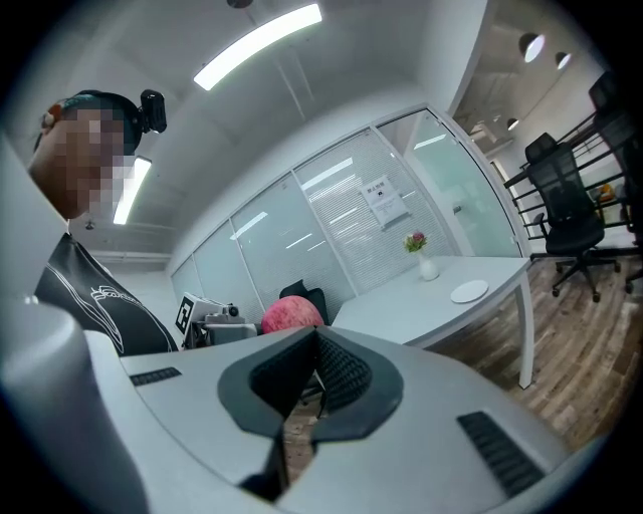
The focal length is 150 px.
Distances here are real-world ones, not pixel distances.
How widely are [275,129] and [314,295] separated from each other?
2.391 meters

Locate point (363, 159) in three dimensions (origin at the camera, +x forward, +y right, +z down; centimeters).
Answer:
(152.8, 48.4, -108.9)

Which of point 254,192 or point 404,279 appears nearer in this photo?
point 404,279

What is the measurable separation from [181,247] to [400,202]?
148.20 inches

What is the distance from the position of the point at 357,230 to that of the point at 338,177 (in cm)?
65.5

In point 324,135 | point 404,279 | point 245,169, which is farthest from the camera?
point 245,169

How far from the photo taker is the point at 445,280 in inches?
27.24

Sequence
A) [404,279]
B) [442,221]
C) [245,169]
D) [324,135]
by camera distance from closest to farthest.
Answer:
[404,279]
[442,221]
[324,135]
[245,169]

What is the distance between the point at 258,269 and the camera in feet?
6.064

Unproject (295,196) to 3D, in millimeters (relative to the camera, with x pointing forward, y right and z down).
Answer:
(1731, -295, -697)

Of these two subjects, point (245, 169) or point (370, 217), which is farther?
point (245, 169)

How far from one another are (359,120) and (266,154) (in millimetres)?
1353

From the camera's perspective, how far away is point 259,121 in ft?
5.968

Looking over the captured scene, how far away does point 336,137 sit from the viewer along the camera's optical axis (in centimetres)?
164.3

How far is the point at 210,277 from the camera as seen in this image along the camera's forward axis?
211.3 centimetres

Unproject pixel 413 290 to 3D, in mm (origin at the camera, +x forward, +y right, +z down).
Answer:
(851, 581, 226)

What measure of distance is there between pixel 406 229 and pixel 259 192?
182.6 cm

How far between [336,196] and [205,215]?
7.333 feet

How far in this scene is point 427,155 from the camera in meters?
1.476

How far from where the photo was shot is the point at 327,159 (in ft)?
5.388

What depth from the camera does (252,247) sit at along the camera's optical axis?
6.167 ft

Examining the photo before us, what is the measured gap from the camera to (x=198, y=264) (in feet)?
7.257

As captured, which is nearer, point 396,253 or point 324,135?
point 396,253
